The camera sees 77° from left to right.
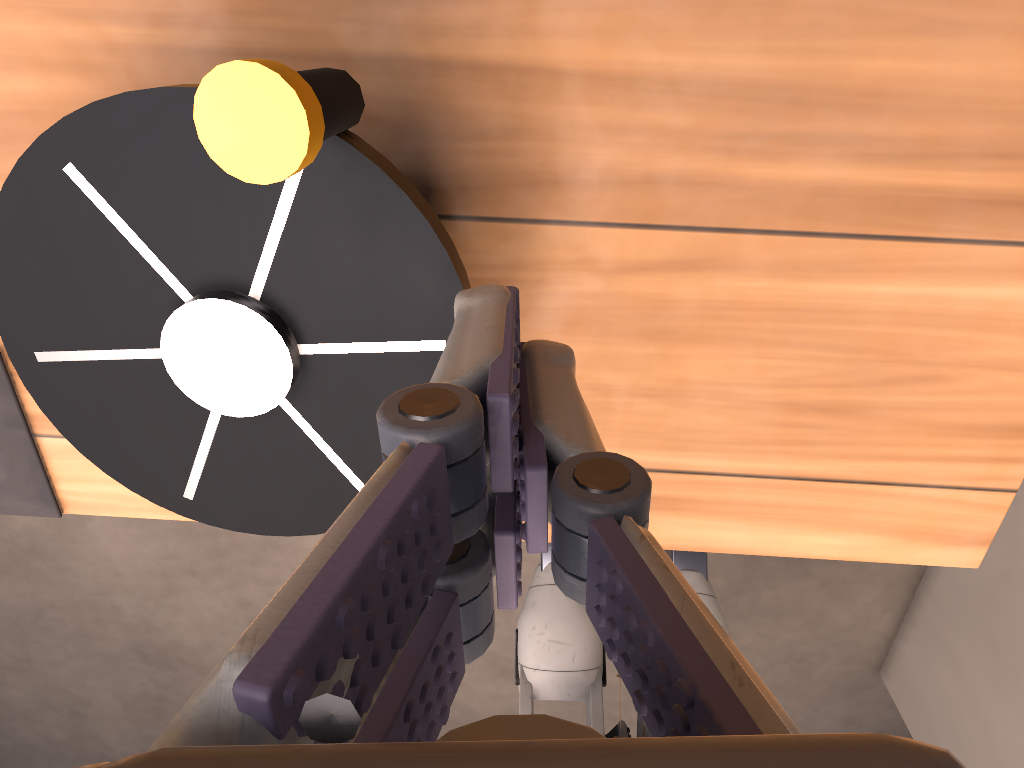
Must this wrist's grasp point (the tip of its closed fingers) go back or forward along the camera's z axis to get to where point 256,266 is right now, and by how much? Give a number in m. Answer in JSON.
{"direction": "forward", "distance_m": 0.092}

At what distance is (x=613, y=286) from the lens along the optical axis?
1.049 feet

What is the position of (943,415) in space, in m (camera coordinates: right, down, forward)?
(0.231, 0.017, 0.344)

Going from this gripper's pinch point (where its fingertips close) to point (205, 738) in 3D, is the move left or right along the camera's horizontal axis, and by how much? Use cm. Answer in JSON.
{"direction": "left", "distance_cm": 2.6}

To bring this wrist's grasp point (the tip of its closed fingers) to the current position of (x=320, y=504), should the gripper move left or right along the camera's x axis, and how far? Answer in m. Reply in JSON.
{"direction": "left", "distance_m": 0.083}

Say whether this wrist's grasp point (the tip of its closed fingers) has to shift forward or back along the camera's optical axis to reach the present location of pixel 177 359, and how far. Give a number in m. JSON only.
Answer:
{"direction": "forward", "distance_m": 0.102}

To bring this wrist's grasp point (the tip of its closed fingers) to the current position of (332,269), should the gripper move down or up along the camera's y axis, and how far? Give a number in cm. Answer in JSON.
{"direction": "up", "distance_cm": 4.6}

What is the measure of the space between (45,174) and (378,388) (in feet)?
0.425

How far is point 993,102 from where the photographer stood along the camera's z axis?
0.895 feet

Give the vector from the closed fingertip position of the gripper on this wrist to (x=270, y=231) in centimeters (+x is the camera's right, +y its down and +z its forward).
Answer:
(-8.3, -5.8, 8.6)

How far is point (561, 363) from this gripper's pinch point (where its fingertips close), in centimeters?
1.3

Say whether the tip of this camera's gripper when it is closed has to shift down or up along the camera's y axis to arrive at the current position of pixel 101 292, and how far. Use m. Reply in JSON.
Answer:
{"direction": "up", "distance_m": 0.039}

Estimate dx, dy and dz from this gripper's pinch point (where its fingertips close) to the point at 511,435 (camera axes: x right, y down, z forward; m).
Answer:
(-0.001, 0.002, -0.035)

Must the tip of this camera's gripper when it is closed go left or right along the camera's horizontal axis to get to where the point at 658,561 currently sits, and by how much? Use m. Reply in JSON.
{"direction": "right", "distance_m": 0.017}

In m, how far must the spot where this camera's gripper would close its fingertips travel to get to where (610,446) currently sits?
0.240

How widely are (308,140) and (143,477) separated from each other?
0.607 ft

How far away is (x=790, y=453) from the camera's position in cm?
36.1

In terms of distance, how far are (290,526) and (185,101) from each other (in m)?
0.170

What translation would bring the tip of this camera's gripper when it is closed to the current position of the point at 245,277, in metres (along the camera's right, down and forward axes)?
(-0.095, -0.043, 0.094)

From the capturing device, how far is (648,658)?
76 millimetres
